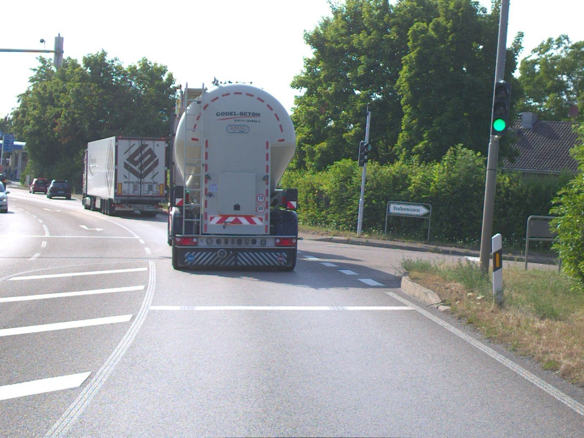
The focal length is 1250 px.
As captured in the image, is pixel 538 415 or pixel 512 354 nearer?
pixel 538 415

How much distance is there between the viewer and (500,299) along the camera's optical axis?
1733cm

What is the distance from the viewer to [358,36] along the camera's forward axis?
2153 inches

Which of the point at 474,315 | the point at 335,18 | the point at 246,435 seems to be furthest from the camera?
the point at 335,18

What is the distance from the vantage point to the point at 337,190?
47.3 meters

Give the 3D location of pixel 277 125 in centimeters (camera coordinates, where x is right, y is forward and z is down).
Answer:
(-28, 2486, -186)

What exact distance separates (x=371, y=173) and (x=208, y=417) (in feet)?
122

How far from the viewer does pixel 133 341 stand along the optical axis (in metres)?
13.1

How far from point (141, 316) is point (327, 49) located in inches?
1654

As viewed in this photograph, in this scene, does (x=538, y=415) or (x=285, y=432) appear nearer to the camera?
(x=285, y=432)

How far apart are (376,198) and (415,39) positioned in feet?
34.2

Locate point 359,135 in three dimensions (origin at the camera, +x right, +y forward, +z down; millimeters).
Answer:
(2799, 51749, -3429)

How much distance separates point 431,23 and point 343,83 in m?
8.11

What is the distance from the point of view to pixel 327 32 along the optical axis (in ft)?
184

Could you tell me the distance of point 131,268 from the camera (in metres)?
24.9

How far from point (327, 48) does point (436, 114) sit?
10.3 metres

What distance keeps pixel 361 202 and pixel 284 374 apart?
35299 millimetres

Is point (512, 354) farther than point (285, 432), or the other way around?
point (512, 354)

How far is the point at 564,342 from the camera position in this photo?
12871 mm

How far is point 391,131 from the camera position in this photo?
170 feet

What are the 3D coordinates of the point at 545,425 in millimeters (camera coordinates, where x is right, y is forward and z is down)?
(1724, 8505, 1397)

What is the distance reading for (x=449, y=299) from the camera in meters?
17.6

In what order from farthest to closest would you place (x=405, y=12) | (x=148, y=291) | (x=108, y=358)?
(x=405, y=12) → (x=148, y=291) → (x=108, y=358)
